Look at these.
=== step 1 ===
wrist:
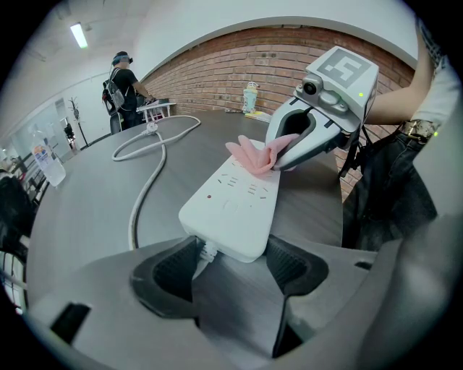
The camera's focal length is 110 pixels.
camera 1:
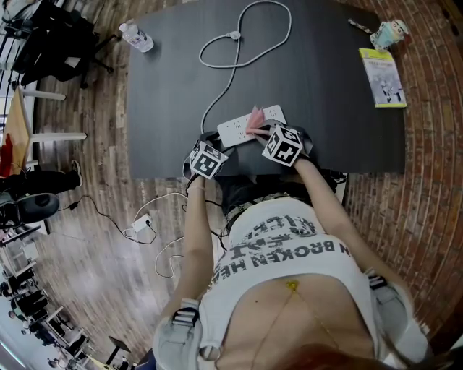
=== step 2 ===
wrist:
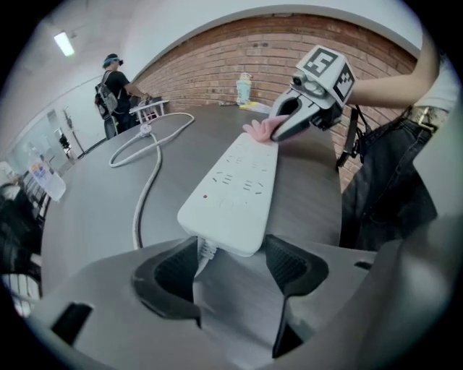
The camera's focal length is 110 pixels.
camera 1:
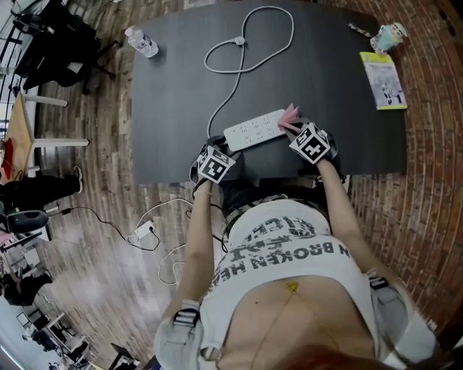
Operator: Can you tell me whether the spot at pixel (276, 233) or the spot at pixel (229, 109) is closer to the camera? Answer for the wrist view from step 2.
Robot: the spot at pixel (276, 233)
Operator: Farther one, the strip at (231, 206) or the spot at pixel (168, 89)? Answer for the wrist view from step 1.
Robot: the spot at pixel (168, 89)
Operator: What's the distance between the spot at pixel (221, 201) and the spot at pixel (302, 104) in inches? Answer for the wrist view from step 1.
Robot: 6.8 inches
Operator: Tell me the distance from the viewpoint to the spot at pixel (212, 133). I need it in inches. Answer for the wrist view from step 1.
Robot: 13.1 inches
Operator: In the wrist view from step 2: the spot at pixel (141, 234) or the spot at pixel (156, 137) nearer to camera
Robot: the spot at pixel (141, 234)
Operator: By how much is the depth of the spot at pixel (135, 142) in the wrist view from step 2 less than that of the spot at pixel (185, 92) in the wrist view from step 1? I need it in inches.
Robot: 34.4 inches
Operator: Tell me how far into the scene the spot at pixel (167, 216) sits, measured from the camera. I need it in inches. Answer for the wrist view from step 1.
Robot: 4.8 inches
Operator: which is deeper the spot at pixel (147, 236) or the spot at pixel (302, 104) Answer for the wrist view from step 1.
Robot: the spot at pixel (302, 104)
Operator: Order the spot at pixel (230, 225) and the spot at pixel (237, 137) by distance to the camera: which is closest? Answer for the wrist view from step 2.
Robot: the spot at pixel (230, 225)
